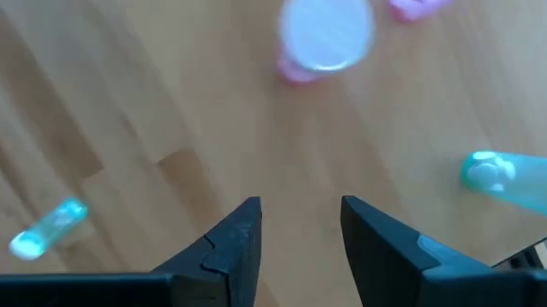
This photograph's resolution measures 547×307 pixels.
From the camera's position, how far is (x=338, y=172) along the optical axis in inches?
6.26

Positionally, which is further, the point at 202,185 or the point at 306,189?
the point at 202,185

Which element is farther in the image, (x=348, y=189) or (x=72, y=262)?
(x=72, y=262)

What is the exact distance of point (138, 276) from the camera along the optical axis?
0.04 metres

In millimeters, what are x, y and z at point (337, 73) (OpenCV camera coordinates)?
(32, -40, 154)

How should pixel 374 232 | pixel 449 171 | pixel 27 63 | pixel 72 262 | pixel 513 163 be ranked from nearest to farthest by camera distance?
pixel 374 232 < pixel 513 163 < pixel 449 171 < pixel 27 63 < pixel 72 262

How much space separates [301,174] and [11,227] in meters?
0.31

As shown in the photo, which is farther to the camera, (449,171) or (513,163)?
(449,171)

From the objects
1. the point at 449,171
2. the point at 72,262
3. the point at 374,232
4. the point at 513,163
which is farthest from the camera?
the point at 72,262

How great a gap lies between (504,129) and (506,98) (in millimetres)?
16

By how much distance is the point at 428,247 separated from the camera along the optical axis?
6.9 cm

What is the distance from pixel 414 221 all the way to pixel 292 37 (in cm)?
12.6

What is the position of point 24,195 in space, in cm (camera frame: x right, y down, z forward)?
(-23.9, 4.1, 29.6)

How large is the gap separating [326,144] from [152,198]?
213mm

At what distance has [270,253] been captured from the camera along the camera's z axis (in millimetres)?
161

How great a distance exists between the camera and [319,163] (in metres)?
0.16

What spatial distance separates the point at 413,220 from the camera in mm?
166

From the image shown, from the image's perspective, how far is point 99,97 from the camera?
0.950 ft

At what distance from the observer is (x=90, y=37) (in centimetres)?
28.3

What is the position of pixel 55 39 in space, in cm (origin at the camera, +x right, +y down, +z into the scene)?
(-19.8, -10.4, 28.1)

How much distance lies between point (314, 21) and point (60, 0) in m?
0.29

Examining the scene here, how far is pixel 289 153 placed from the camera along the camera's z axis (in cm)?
15.6

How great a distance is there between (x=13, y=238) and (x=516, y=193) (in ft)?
1.32
